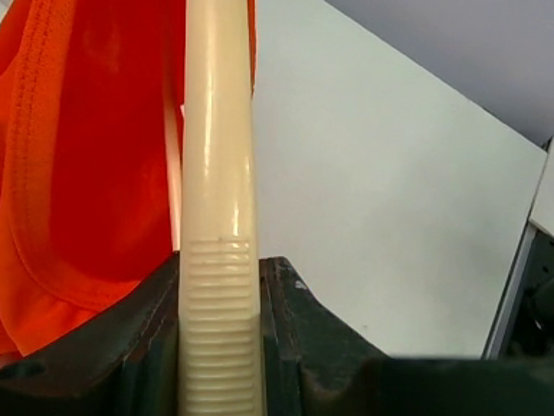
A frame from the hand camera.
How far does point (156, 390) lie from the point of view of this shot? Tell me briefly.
The distance from the camera to point (156, 390) is 82 millimeters.
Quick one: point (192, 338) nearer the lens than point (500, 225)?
yes
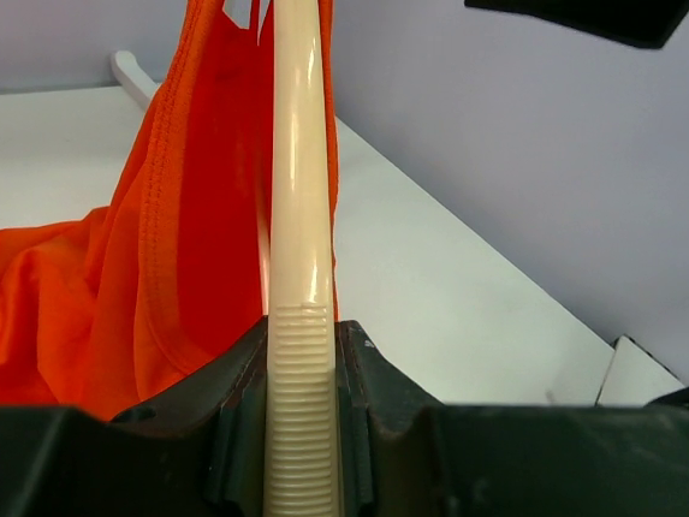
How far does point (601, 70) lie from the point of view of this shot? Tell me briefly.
The distance from the camera to point (601, 70) is 612 millimeters.
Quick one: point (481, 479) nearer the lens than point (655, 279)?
yes
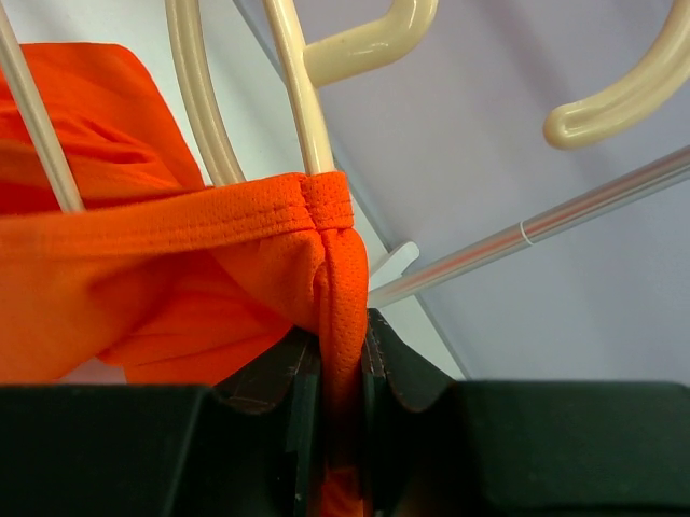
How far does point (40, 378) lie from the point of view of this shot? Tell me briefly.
The distance from the camera to point (40, 378) is 182 millimeters.
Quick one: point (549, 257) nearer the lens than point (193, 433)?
no
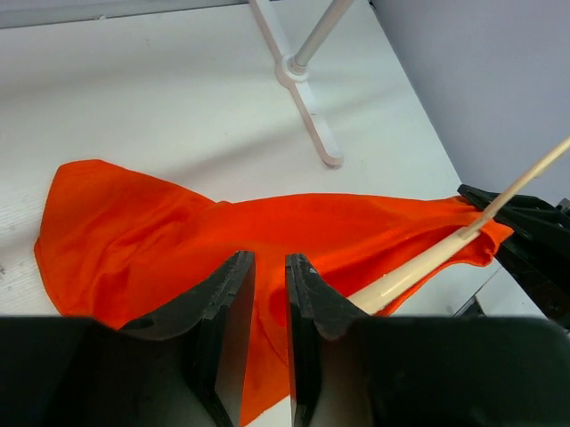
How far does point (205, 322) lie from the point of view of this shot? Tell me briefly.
The distance from the camera to point (205, 322) is 75 millimeters.
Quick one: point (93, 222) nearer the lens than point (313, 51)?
yes
